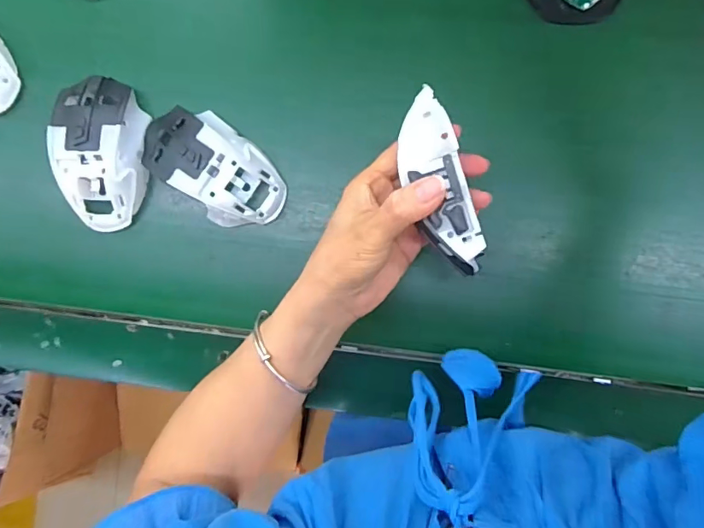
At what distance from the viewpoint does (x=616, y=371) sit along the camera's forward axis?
0.401 metres

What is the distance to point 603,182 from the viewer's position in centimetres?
40.6

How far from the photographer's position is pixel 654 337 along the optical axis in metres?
0.386

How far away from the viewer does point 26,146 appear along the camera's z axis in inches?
15.84

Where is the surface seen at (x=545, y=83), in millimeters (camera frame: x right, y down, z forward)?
(168, -157, 415)

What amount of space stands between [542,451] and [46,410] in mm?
769

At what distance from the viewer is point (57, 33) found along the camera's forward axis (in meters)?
0.414

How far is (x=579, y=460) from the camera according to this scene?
28.2 centimetres

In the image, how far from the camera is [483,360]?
1.168ft

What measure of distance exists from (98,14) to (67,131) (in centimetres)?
11.3

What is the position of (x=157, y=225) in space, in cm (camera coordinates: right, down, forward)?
(-16.1, -3.2, 39.7)

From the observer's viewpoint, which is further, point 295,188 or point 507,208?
point 507,208

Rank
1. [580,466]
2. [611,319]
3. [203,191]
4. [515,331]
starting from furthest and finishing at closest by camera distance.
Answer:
[515,331], [611,319], [203,191], [580,466]

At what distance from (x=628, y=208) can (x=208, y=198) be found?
1.113 feet

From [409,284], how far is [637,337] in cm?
19.7

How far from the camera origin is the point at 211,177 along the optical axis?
36.0 centimetres

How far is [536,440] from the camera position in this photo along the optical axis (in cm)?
30.9

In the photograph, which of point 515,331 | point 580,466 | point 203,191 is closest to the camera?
point 580,466

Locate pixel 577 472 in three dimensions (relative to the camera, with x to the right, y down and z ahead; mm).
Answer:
(127, 118, 270)

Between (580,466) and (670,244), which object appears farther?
(670,244)

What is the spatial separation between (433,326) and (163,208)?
0.268 metres

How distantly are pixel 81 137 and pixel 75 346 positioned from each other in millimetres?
168
